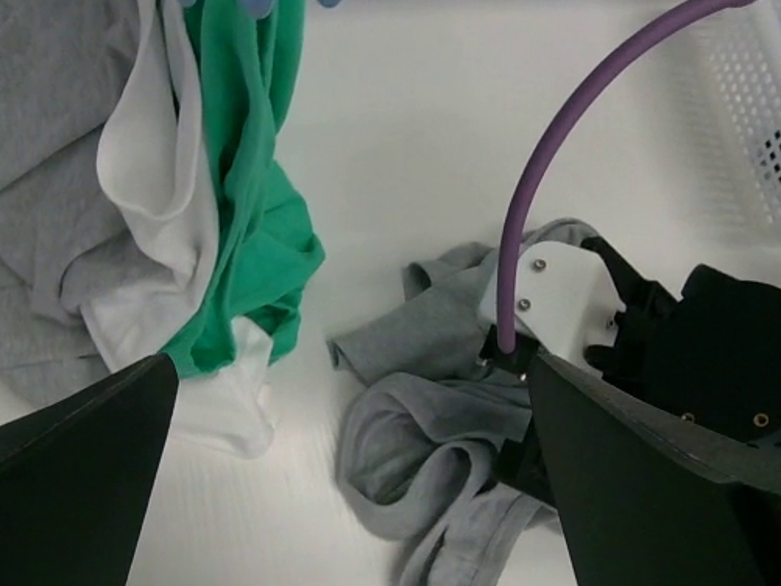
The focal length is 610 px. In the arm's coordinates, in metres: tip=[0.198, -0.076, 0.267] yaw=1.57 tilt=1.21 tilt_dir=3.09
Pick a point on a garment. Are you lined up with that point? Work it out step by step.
Garment: pixel (155, 175)
Going straight down, the gripper lands at: (309, 450)
Offset right in the image ≈ -0.070 m
Offset up in the image ≈ 0.092 m
Image right, in the arm's axes = (cos(yaw), sin(yaw)) = (cos(1.57), sin(1.57)) = (0.001, 1.000)
Image up, in the arm's axes = (-sin(yaw), cos(yaw)) = (-1.000, 0.001)
Move = offset right * image right + offset up * image up = -0.070 * (0.001, 1.000) + 0.092 * (-1.000, 0.001) = (-0.092, -0.070) m
Goal = tip + move = (0.198, -0.076) + (-0.092, -0.070) = (0.106, -0.146) m
Distance to move = sqrt((-0.092)^2 + (-0.070)^2) = 0.116 m
Lined up (within 0.02 m)? 0.116 >= 0.02, so no
